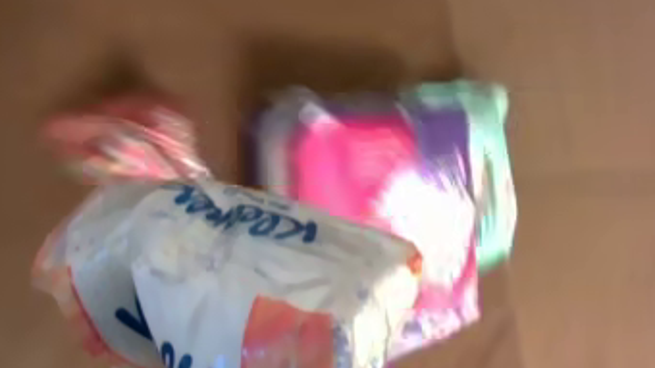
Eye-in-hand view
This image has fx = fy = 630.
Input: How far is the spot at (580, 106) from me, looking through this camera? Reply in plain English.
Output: The estimated depth of the spot at (580, 106) from the camera is 43.8 cm.
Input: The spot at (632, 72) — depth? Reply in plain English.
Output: The distance from the camera to the spot at (632, 72) is 41.5 cm.
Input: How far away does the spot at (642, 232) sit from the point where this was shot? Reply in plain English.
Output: The distance between the lens and the spot at (642, 232) is 44.5 cm.
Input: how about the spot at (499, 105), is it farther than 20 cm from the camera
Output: yep
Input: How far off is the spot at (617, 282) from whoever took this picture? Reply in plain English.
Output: The photo places the spot at (617, 282) at a depth of 46.6 cm.
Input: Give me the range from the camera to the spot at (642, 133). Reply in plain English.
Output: The spot at (642, 133) lies at roughly 42.4 cm from the camera.
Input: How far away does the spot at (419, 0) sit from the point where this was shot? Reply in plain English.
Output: The photo places the spot at (419, 0) at a depth of 42.5 cm.
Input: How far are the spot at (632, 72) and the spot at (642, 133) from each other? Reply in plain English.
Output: In the real scene, the spot at (632, 72) and the spot at (642, 133) are separated by 4.0 cm, point to point.
